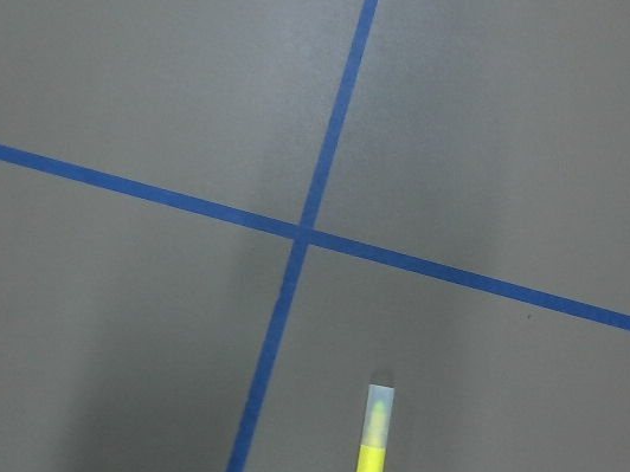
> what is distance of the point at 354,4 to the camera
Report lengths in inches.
16.0
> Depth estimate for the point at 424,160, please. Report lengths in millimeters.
384
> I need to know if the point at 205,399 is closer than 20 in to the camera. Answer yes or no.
Yes.
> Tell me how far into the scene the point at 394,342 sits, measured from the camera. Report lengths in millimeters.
357
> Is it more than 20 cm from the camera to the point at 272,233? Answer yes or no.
Yes.
